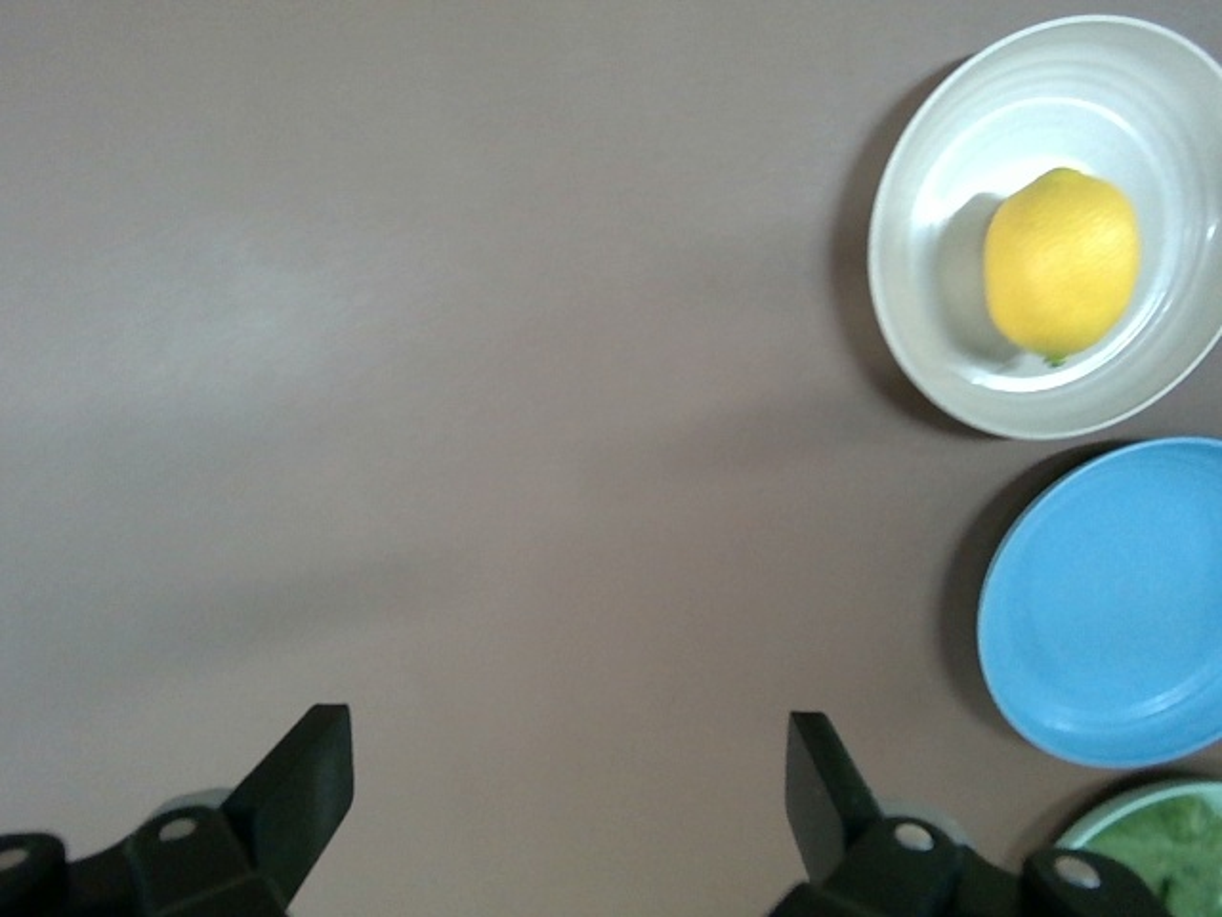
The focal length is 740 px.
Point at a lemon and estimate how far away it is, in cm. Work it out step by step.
Location: (1062, 239)
Edges: (989, 227), (1129, 297)
Size in pixels = √((1129 - 989)² + (297 - 227)²) = 157 px
Physical size ≈ 6.8 cm
Depth = focal length × physical size / size in pixels = 740 × 6.8 / 157 = 32.1 cm
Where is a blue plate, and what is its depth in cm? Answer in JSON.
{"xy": [1100, 602], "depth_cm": 43.2}
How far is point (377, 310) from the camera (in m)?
0.374
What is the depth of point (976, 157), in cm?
36.7
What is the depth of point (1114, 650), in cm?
43.9
